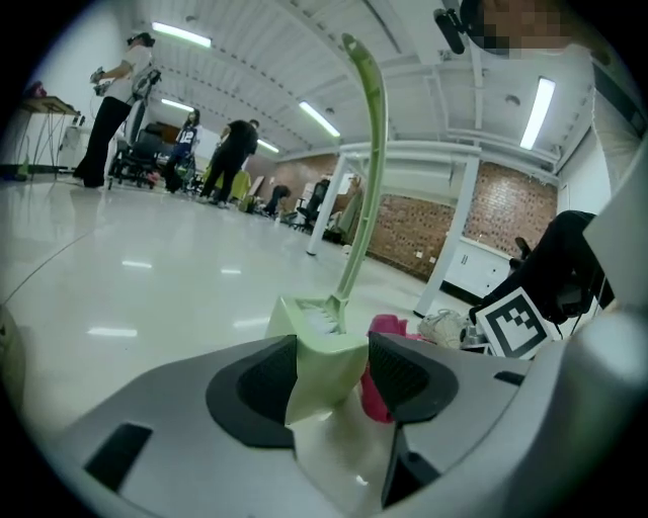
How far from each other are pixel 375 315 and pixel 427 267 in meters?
2.414

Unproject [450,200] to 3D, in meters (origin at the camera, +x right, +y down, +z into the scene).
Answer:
(0.832, -0.405, 0.863)

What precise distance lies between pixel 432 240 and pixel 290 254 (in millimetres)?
2473

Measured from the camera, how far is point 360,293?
0.597m

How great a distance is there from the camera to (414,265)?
247.4 centimetres

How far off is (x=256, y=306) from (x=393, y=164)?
0.896 metres

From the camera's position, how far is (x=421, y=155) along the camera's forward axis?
582 mm

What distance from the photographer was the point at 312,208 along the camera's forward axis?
279.9cm

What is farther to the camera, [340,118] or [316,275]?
[340,118]

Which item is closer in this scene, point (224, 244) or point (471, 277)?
point (224, 244)

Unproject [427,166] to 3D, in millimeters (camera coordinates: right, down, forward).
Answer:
(473, -449, 599)

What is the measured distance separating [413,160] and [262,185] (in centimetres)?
707.4

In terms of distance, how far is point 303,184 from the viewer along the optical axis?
4.415m

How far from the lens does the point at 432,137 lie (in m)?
2.273

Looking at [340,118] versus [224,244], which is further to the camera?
[340,118]

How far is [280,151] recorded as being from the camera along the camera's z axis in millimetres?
5247

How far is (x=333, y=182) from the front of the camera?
3.031 ft
